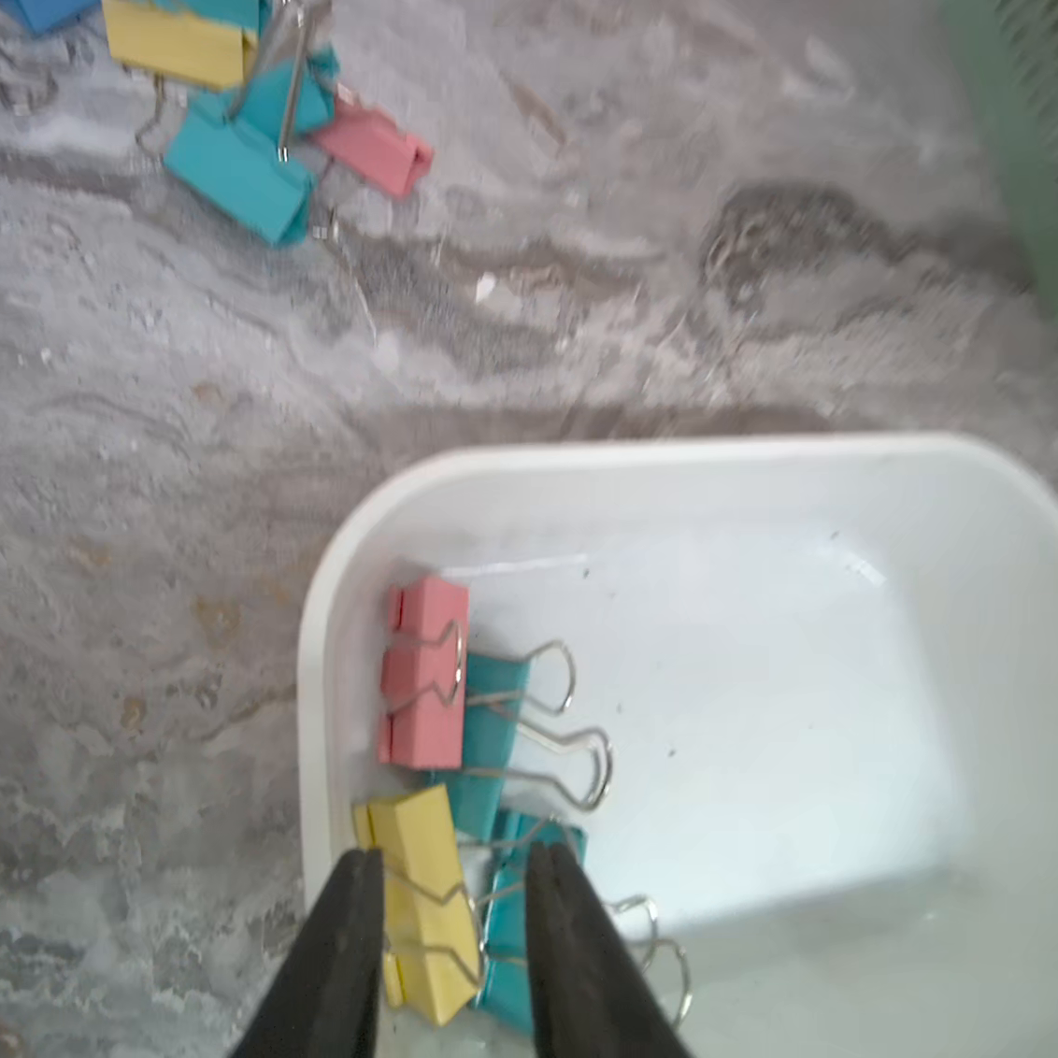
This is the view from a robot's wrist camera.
Estimate the width of the pink clip located at x=426, y=676: is it below 1 cm?
A. Yes B. No
B
Measured from the pink clip located at x=426, y=676, is the yellow clip located at x=421, y=907 up or down in the camera frame?
A. up B. down
B
